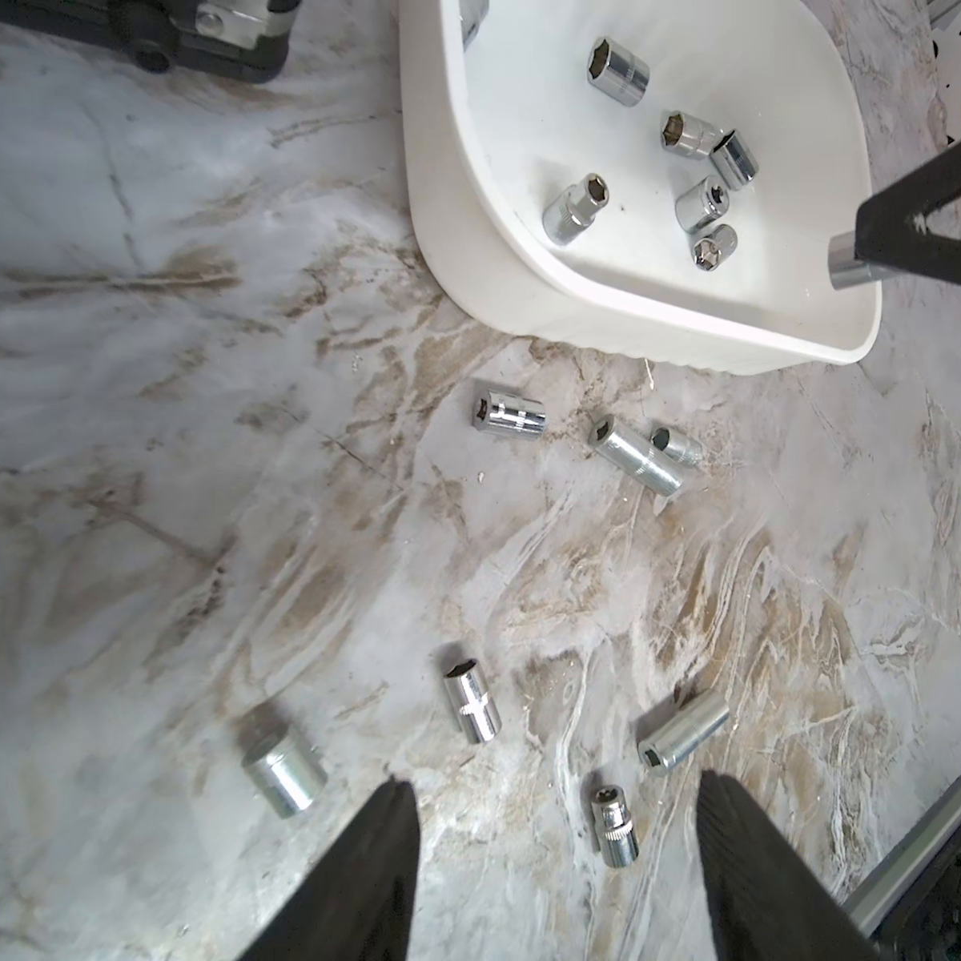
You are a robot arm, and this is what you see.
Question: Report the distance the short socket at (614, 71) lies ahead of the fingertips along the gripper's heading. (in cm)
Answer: 24.4 centimeters

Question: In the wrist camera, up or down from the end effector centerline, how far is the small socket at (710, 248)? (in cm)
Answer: up by 7.0 centimeters

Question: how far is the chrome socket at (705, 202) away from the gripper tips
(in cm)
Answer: 27.2 centimeters

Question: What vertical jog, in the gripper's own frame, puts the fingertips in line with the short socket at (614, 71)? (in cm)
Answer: up by 14.1 centimeters

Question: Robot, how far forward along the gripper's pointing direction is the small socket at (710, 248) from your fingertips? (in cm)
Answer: 25.1 centimeters

